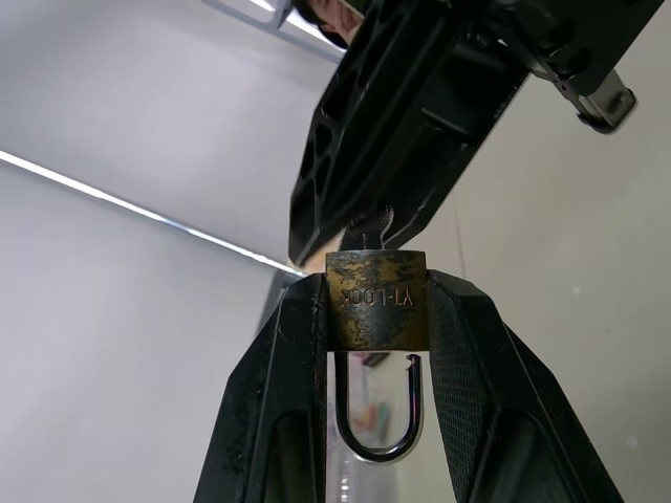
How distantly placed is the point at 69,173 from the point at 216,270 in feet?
1.266

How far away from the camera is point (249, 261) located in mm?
913

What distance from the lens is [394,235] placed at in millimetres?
114

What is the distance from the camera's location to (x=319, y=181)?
0.335 feet

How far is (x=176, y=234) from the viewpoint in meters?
0.899

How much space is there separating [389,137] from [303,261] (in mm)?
41

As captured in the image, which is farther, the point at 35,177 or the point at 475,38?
the point at 35,177

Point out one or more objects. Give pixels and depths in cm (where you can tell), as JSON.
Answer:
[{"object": "brass padlock", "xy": [375, 303], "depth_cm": 9.4}, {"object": "key", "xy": [369, 225]}, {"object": "silvery shackle", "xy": [379, 455], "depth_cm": 10.2}]

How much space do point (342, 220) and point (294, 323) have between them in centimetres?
3.5

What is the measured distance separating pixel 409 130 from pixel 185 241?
0.872 meters

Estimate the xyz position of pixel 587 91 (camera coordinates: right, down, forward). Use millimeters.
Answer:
(61, -39, 99)

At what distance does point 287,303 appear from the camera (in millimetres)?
80

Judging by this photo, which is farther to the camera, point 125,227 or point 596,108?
point 125,227

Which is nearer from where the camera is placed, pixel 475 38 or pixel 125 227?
pixel 475 38

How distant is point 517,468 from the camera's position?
0.195ft

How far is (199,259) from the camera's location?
2.910ft

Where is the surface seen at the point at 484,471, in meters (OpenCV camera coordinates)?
(0.023, 0.033, 0.062)

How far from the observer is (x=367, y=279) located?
9.6cm
